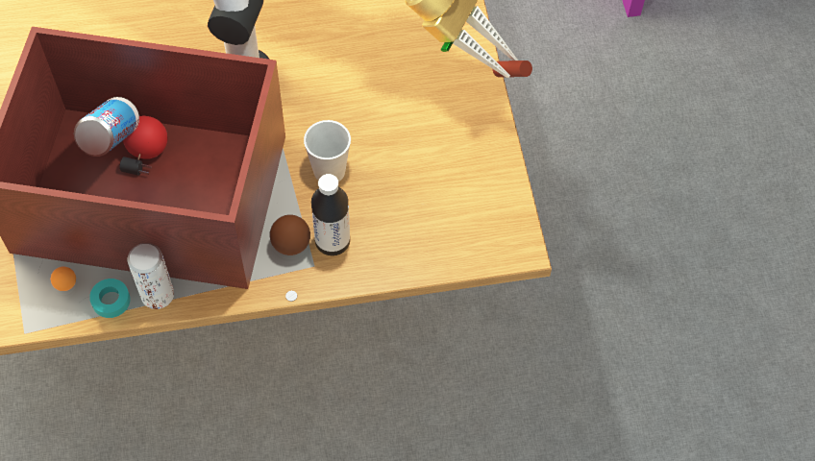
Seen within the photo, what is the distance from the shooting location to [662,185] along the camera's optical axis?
2.924 m

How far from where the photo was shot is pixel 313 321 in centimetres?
274.4

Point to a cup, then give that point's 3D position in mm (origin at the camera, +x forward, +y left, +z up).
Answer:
(328, 146), at (2168, 134, 143)

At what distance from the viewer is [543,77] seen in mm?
3067

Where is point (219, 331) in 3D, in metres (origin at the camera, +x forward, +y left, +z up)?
(2.729, 0.401, -0.216)

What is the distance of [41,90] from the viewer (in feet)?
6.911

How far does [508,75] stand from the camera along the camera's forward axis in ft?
6.700

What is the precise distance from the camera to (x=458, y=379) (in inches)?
105.66

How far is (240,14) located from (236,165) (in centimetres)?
26.4

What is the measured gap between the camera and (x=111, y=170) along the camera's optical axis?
217.6 centimetres

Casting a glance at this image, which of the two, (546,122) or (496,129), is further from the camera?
(546,122)

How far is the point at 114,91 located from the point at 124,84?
35mm

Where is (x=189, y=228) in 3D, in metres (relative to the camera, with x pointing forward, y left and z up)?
(1.919, 0.327, 0.004)

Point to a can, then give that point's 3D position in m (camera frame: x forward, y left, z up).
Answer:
[106, 126], at (2.006, 0.473, 0.164)

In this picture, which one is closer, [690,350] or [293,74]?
[293,74]

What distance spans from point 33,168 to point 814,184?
175.3cm

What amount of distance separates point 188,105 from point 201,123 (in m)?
0.054

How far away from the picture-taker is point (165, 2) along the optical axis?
235.7 centimetres

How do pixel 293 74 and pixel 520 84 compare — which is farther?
pixel 520 84
